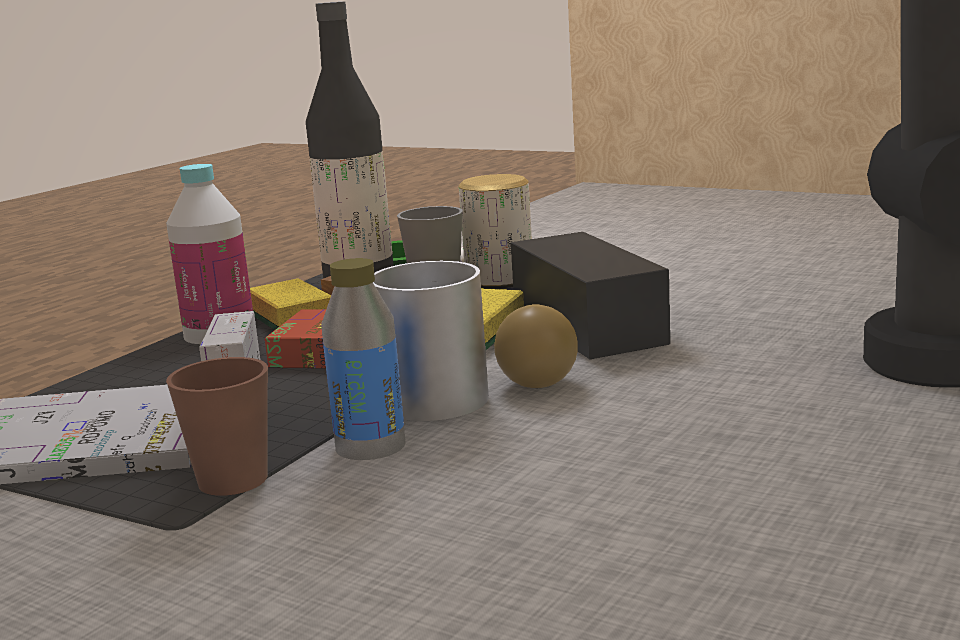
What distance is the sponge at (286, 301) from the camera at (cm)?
around 108.9 cm
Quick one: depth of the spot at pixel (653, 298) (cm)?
around 95.7 cm
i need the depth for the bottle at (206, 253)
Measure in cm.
around 104.2 cm
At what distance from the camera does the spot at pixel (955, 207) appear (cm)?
around 80.8 cm
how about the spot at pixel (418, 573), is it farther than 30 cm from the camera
yep
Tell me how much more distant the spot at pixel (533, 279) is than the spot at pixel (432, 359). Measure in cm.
around 21.5 cm
